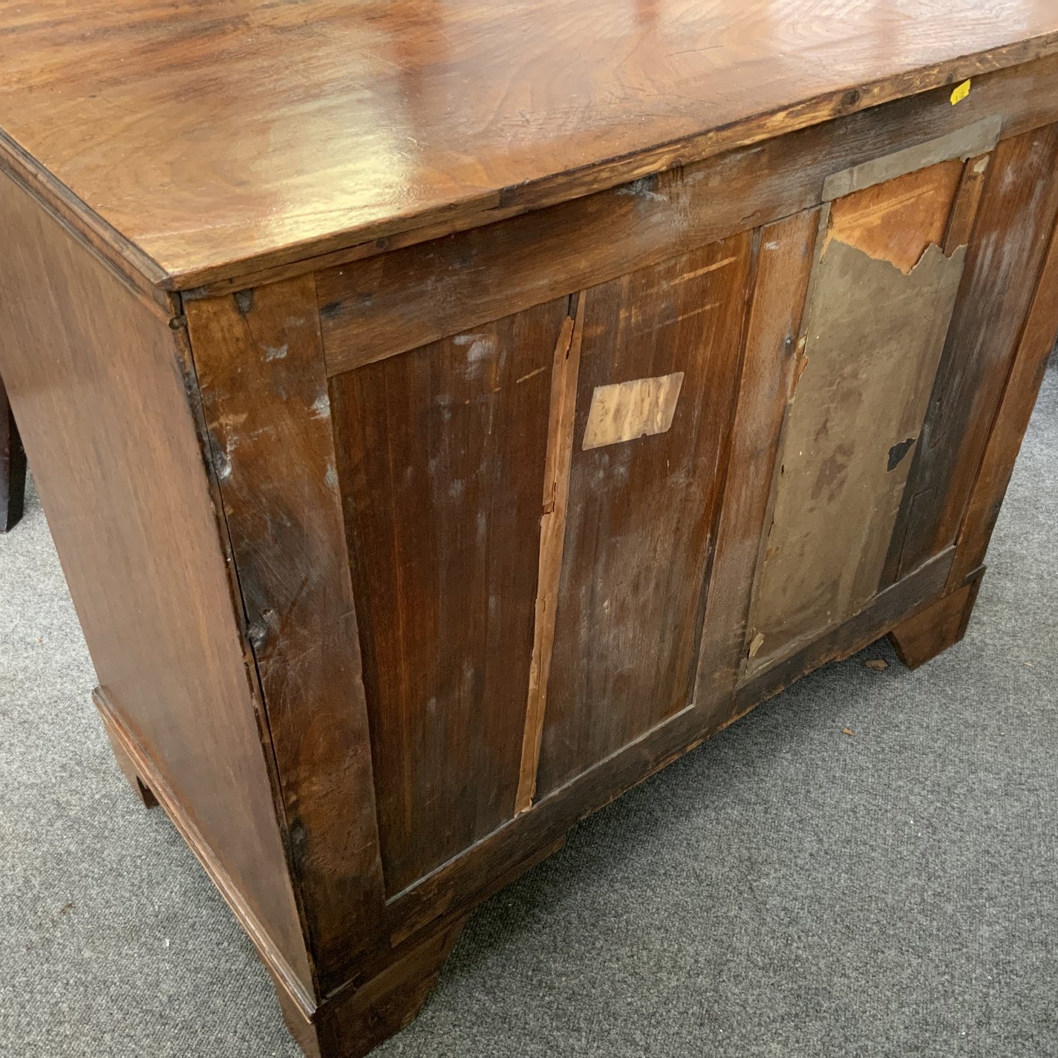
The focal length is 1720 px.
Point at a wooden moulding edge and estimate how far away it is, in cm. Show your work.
Location: (206, 854)
Endpoints: (95, 690), (312, 1015)
Size in the image = √((312 − 95)² + (1015 − 690)²) = 391 px
True size ≈ 44.7 cm
Distance = focal length × true size ÷ size in the image = 1720 × 44.7 ÷ 391 = 196.6 cm
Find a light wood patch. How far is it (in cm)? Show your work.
Location: (631, 409)
Endpoints: (582, 436), (684, 382)
Size in the image = √((684 − 582)² + (436 − 382)²) = 115 px
True size ≈ 11.4 cm
Distance = focal length × true size ÷ size in the image = 1720 × 11.4 ÷ 115 = 170.5 cm
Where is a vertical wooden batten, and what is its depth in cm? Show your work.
Location: (298, 597)
Endpoints: (248, 292), (349, 970)
Size in the image = √((349 − 248)² + (970 − 292)²) = 685 px
True size ≈ 59.9 cm
Distance = focal length × true size ÷ size in the image = 1720 × 59.9 ÷ 685 = 150.4 cm
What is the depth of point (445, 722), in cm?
176.9
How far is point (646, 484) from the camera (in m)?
1.793
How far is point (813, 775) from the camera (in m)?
2.343
